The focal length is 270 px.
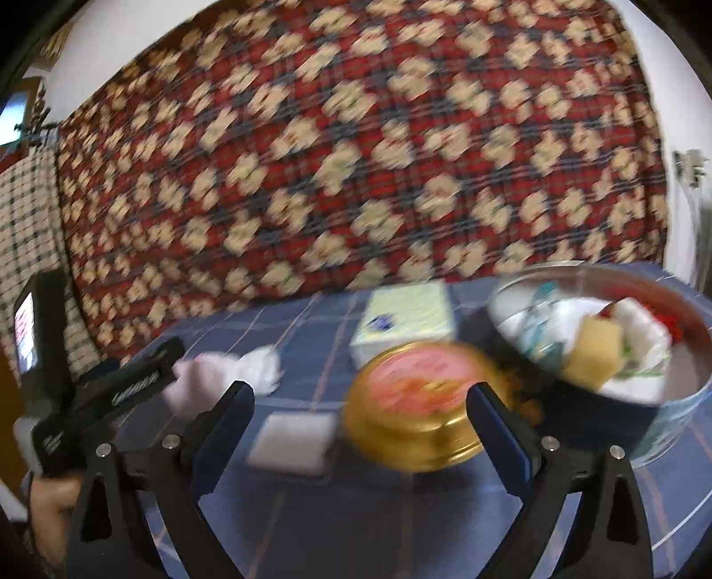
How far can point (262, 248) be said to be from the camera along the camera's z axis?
46.5 cm

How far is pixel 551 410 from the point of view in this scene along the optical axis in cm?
13.6

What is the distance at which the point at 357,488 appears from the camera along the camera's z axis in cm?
16.0

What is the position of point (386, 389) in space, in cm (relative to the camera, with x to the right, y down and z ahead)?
(1.9, 5.5, 17.8)

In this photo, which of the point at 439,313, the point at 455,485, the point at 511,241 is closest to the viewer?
the point at 455,485

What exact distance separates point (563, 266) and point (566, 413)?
0.250m

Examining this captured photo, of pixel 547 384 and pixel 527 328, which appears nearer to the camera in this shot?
pixel 547 384

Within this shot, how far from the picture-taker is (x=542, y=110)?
311 mm

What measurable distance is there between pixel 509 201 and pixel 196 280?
2.120 ft

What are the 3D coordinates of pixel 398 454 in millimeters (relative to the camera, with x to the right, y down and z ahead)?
(23, 86, 142)

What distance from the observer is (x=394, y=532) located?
124 mm

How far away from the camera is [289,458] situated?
166 millimetres

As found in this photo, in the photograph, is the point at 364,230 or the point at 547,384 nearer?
the point at 547,384

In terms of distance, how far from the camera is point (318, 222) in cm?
43.6

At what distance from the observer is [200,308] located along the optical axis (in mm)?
575

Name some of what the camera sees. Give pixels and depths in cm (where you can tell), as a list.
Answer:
- yellow sponge-like block (594, 356)
- pink lid (416, 412): 15.2 cm
- round glass bowl (677, 428)
- pale yellow tissue box (405, 321): 26.0 cm

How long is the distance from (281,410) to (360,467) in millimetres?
107

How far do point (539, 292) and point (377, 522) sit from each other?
0.801 feet
